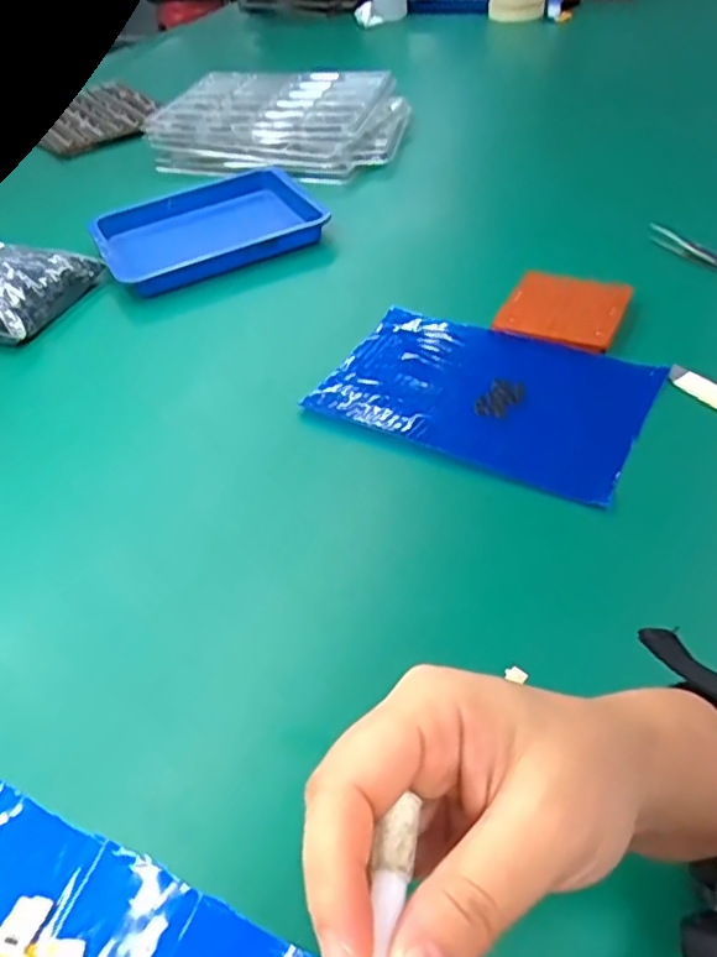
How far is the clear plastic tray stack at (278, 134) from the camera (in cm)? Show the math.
Opposite edges: (144, 127), (407, 127)
True span ≈ 32.9 cm
Apparent span = 407 - 144 = 263 px
Focal length ≈ 700 px
Distance = focal length · true span / apparent span = 700 · 32.9 / 263 = 87.6 cm
